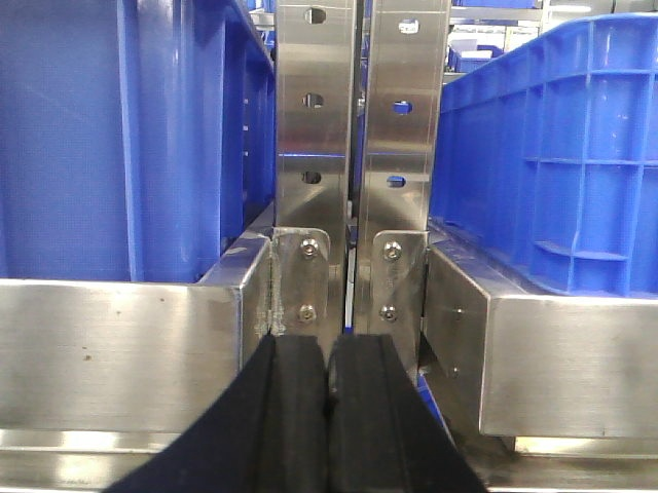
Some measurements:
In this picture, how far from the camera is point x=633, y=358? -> approximately 0.248 meters
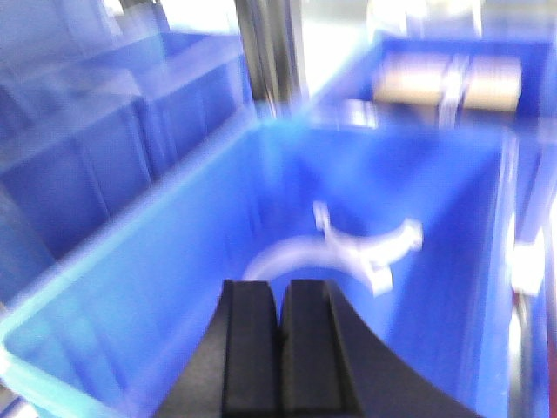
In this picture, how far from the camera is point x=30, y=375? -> approximately 0.269 meters
